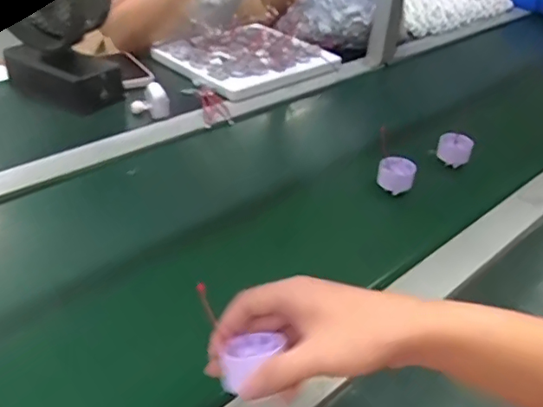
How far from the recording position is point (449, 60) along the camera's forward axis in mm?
1155

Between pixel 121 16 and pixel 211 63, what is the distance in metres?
0.164

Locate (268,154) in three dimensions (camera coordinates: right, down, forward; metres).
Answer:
(-0.005, -0.093, 1.043)

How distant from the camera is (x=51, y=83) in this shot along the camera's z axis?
836mm

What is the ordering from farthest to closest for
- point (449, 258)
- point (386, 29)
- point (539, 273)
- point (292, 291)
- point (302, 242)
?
point (302, 242), point (386, 29), point (539, 273), point (449, 258), point (292, 291)

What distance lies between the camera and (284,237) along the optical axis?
1102 millimetres

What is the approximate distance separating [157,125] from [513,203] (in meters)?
0.510

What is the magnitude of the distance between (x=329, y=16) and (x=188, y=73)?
293mm

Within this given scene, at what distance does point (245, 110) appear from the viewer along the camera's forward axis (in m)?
0.883

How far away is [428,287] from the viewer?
730 mm

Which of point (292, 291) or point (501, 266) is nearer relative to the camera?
point (292, 291)

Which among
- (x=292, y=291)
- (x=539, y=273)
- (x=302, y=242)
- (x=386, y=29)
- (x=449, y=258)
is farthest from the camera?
(x=302, y=242)

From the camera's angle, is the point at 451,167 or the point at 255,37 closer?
the point at 451,167

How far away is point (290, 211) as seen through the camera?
43.22 inches

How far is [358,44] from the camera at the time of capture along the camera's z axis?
1.043 m

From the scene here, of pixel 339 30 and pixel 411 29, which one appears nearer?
pixel 339 30

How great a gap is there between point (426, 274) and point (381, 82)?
537 mm

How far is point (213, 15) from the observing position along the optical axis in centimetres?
112.0

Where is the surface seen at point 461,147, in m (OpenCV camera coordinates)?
(0.268, -0.079, 0.771)

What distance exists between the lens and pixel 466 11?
1254mm

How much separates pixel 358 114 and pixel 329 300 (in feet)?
2.613

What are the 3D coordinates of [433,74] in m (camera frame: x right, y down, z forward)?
(0.340, -0.270, 1.146)

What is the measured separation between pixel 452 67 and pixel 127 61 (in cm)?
66.6
